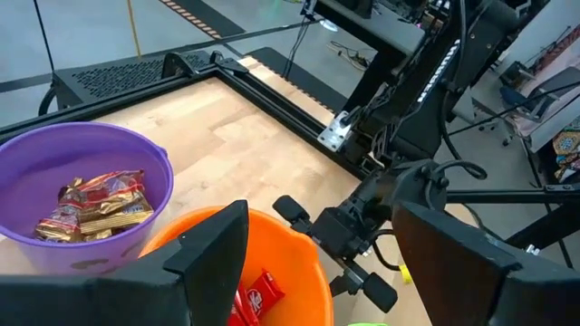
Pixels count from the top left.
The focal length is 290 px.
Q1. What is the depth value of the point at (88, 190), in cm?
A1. 32.2 centimeters

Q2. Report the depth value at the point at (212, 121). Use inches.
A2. 22.7 inches

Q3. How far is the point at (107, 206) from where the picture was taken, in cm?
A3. 31.8 centimeters

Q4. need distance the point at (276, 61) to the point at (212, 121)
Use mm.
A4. 2445 millimeters

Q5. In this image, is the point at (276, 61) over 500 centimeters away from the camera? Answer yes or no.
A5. no

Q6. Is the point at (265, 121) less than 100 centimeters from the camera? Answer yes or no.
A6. yes

